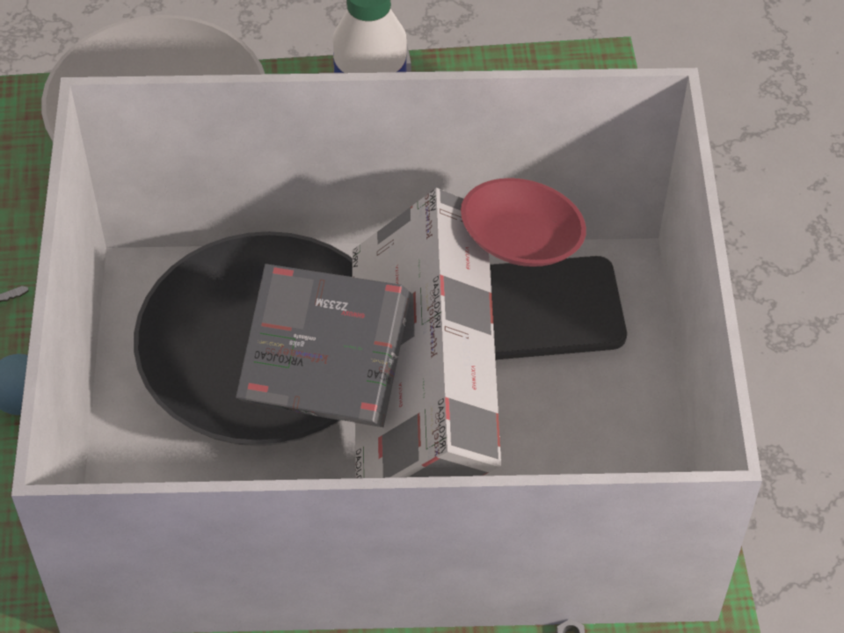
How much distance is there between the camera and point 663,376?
1.211m

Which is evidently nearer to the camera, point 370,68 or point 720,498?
point 720,498

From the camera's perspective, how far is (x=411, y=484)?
0.969 metres

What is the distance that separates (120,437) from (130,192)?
167 mm

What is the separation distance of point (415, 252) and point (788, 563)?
1.202 metres

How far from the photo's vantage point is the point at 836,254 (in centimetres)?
245.4

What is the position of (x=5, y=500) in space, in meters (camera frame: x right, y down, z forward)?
(-0.265, 0.117, 1.156)

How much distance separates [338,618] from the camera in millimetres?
1094

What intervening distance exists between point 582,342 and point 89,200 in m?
0.341

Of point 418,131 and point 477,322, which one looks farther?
point 418,131

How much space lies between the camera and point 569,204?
113.6 centimetres

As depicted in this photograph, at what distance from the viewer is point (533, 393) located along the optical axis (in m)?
1.202

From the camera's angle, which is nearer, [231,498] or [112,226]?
[231,498]

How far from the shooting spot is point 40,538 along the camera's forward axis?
1003mm

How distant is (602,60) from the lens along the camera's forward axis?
54.36 inches

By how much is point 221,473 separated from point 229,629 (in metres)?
0.110

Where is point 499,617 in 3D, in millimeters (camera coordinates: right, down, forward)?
(47, 182, 1099)
